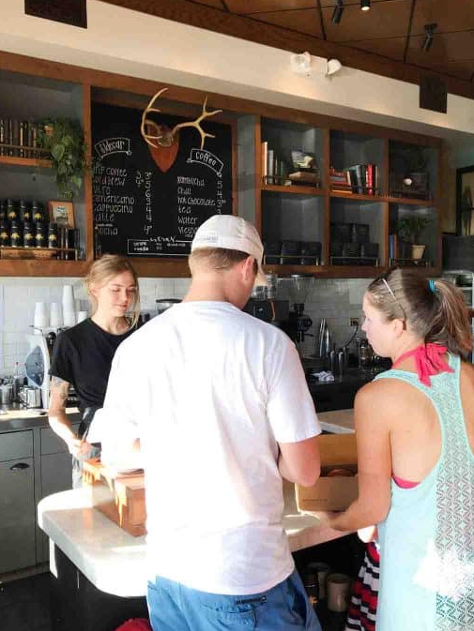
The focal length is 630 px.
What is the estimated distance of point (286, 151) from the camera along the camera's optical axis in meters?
5.14

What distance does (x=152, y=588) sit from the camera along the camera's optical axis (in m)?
1.41

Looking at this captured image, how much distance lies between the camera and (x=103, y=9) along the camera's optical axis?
364cm

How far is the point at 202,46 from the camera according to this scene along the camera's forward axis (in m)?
4.04

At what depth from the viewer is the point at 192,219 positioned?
15.1ft

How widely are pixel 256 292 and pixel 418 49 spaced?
2245 mm

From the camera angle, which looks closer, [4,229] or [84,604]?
[84,604]

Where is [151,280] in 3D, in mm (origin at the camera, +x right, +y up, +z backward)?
(-628, 255, -4642)

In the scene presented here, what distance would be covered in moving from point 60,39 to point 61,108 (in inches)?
26.2

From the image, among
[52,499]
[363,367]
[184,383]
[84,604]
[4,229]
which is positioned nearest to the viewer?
[184,383]

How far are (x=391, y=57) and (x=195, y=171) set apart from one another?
1.84 meters

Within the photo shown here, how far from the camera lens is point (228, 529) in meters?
1.29

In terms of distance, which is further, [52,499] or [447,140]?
[447,140]

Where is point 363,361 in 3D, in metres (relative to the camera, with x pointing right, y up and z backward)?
(1.08, -0.39, -5.33)

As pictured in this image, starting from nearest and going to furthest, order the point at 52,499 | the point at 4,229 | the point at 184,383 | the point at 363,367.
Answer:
1. the point at 184,383
2. the point at 52,499
3. the point at 4,229
4. the point at 363,367

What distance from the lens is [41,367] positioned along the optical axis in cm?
391

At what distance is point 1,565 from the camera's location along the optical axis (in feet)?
11.5

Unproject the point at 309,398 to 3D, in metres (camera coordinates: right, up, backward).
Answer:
(0.15, -0.18, -1.34)

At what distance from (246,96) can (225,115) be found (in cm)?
29

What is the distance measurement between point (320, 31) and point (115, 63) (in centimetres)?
155

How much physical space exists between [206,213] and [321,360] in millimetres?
1503

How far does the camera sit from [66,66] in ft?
12.4

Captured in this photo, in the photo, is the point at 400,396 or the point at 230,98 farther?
the point at 230,98
